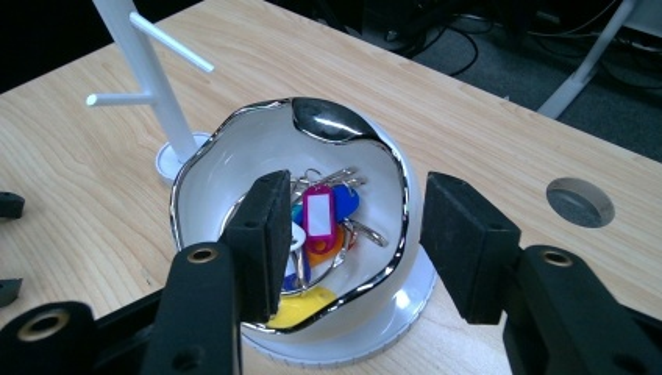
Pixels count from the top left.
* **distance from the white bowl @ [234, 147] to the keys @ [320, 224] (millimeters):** 73
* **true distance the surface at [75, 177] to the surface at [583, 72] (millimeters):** 1640
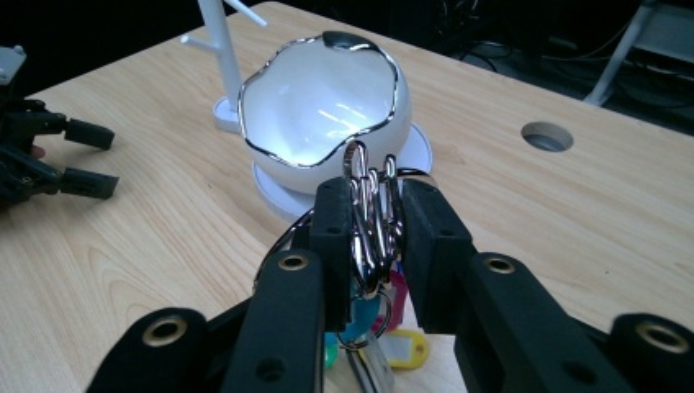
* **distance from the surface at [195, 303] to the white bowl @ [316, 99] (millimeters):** 176
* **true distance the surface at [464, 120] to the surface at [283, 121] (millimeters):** 211
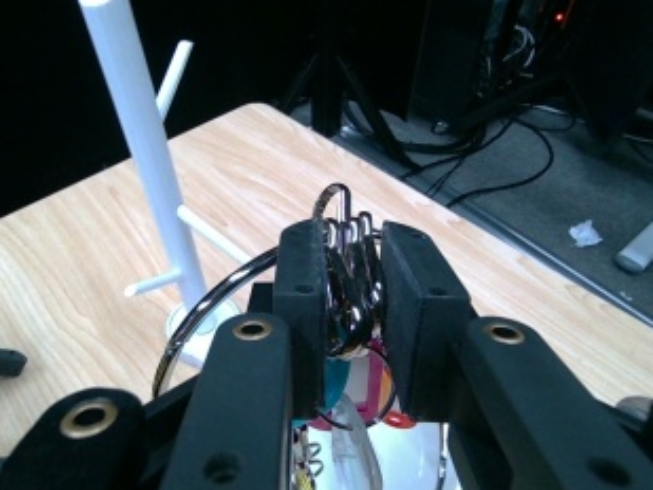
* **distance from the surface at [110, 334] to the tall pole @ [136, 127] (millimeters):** 213
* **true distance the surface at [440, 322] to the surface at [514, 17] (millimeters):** 1808
